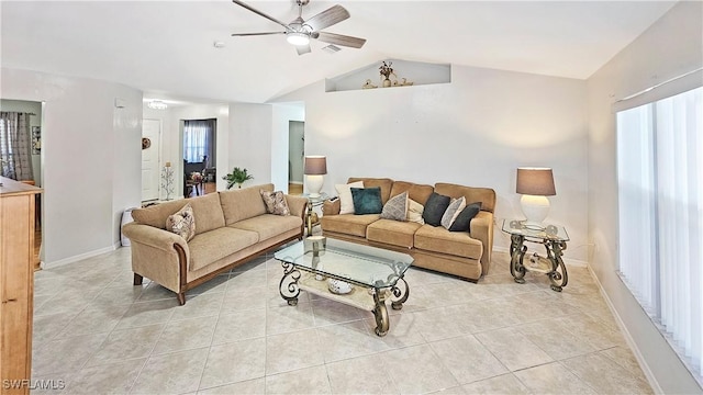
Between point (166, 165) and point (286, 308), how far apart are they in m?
6.59

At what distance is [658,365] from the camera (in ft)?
6.09

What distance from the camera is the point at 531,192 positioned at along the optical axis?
3.45 metres

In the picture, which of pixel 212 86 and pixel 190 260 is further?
pixel 212 86

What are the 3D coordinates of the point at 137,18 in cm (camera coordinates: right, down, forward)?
(-200, -168, 286)

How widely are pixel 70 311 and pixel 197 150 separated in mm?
6148

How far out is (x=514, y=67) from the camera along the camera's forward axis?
3.93m

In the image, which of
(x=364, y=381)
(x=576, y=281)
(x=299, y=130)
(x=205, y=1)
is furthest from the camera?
(x=299, y=130)

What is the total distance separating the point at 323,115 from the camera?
562 centimetres

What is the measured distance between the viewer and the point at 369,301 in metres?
2.54

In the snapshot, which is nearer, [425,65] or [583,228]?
[583,228]

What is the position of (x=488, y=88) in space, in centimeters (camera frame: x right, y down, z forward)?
(193, -155, 434)

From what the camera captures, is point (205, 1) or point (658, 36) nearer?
point (658, 36)

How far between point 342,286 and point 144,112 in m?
7.25

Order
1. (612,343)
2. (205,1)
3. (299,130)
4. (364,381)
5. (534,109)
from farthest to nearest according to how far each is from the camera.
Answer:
(299,130)
(534,109)
(205,1)
(612,343)
(364,381)

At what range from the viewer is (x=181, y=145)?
7742 millimetres

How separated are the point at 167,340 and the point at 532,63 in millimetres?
4541

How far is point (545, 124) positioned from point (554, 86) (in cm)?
49

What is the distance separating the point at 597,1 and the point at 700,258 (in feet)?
5.27

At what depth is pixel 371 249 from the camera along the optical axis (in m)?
3.28

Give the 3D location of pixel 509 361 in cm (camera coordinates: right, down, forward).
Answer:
(109, 114, 212)

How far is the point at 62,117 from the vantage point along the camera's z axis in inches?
147

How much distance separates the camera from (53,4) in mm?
2525
